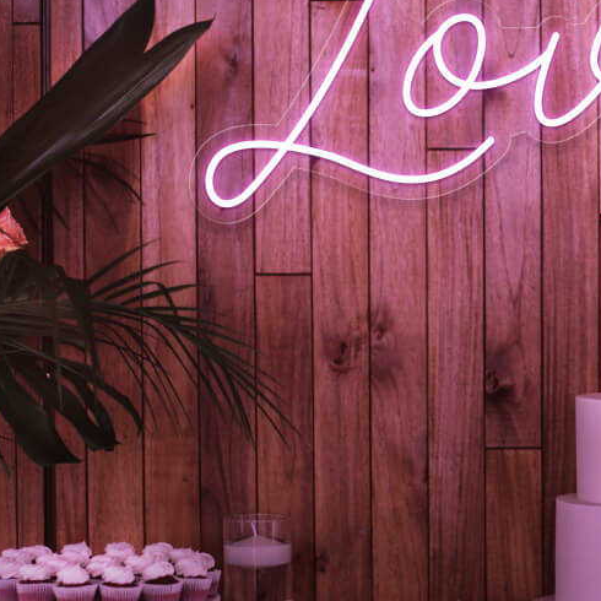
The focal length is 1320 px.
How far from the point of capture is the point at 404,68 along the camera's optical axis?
2518 millimetres

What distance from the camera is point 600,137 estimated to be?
251 cm

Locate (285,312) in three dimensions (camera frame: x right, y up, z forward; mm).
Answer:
(-30, -22, 2507)

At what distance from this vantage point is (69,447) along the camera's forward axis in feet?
8.22

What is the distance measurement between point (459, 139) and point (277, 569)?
882 millimetres

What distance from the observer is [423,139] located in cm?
251

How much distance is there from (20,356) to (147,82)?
514 mm

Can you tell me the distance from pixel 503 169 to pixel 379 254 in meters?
0.28

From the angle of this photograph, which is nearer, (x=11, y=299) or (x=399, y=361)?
(x=11, y=299)

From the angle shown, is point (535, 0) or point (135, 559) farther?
point (535, 0)

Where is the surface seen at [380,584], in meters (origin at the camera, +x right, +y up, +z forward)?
(0.15, -0.54, 2.49)

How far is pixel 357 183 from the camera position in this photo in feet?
8.23

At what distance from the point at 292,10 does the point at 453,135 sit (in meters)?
0.39

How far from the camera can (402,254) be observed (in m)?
2.50

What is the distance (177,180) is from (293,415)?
50 cm

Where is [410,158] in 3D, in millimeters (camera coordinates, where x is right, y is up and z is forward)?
(206, 267, 2511)

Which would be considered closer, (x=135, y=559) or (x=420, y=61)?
(x=135, y=559)

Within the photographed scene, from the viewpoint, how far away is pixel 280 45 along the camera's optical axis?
252 centimetres

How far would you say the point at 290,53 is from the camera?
8.26 feet

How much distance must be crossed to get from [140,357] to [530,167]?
816 millimetres

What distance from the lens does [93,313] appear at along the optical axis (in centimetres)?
224
